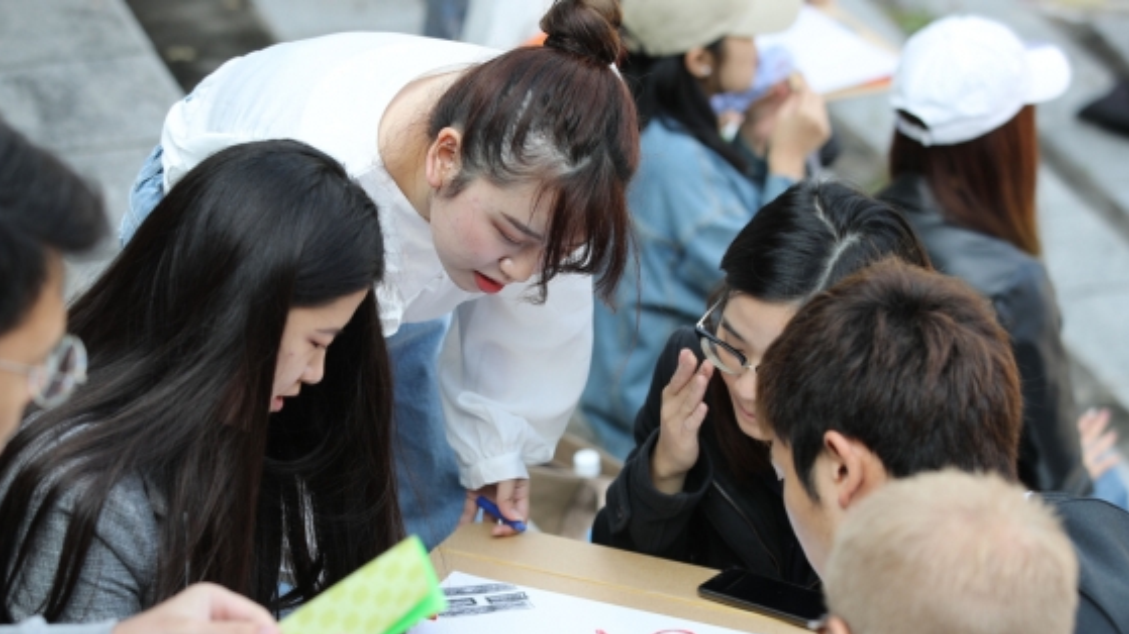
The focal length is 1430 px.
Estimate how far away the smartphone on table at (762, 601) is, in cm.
201.8
